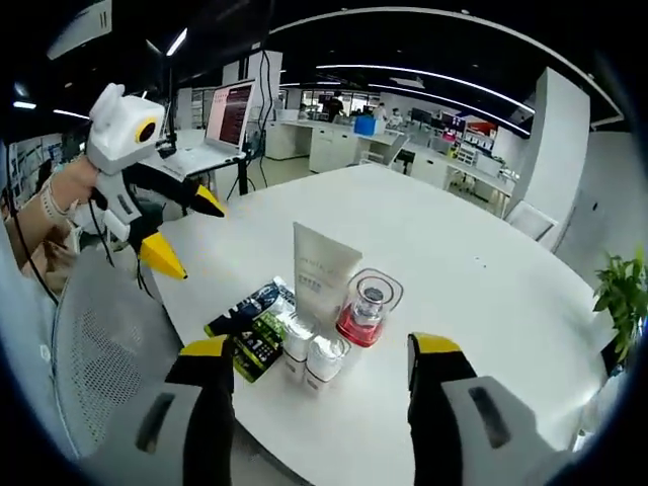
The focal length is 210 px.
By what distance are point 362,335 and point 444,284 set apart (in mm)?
325

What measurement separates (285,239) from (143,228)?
13.29 inches

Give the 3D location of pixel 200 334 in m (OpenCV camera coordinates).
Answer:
(-0.174, 0.132, 0.252)

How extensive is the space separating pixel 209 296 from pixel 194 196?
0.577ft

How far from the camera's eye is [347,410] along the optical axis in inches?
7.60

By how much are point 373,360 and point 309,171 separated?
314.1 centimetres

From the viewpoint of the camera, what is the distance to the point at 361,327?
0.154m

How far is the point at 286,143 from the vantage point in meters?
3.407

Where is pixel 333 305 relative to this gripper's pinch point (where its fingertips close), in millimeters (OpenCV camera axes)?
(-2, -4, 43)

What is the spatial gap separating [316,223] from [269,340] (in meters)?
0.330

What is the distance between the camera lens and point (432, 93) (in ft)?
12.906

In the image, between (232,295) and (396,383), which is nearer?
(396,383)

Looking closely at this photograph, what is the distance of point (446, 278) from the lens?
0.400 m

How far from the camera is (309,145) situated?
142.29 inches

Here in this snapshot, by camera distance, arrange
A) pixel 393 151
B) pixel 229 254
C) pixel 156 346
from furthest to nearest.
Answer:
1. pixel 393 151
2. pixel 229 254
3. pixel 156 346

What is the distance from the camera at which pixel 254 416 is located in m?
0.174

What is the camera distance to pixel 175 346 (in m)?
0.226

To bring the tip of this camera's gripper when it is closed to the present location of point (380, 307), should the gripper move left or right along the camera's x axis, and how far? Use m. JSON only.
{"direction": "right", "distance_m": 0.031}

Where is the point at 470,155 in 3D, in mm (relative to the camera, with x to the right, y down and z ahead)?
(1951, -1152, 2135)

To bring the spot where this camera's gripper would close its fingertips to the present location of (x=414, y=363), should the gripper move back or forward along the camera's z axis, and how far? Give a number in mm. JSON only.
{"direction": "back", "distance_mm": 46}

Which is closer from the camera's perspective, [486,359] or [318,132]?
[486,359]

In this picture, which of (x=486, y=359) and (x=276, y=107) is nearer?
(x=486, y=359)

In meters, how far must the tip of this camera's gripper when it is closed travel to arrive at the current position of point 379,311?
0.037

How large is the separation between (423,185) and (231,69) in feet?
15.667

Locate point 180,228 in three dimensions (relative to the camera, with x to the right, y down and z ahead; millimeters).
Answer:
(-359, -38, 459)

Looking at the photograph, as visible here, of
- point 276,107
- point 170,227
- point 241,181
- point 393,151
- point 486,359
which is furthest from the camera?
point 276,107

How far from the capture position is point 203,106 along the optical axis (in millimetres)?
3646
